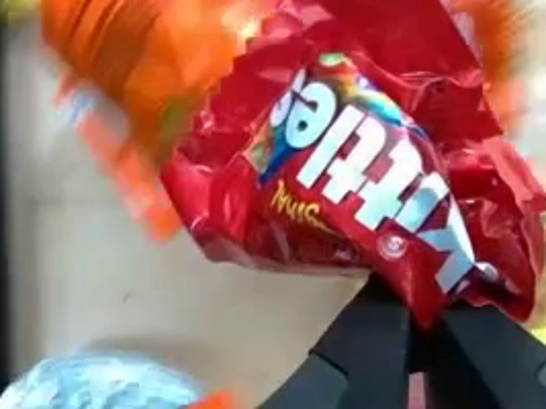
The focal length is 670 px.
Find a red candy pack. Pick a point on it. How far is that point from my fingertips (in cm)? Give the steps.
Where the fingertips would meet: at (417, 305), depth ≈ 11.0 cm
Red candy pack: at (344, 170), depth ≈ 9.7 cm
Ahead = object depth - fingertip depth = 9.7 - 11.0 = -1.3 cm
Right of the fingertips ≈ -1.2 cm
Down from the fingertips ≈ -2.2 cm
Total distance = √(ahead² + right² + down²) = √((-1.3)² + (-1.2)² + (-2.2)²) = 2.8 cm
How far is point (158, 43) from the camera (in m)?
0.17
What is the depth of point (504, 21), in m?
0.19
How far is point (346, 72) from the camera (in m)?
0.10
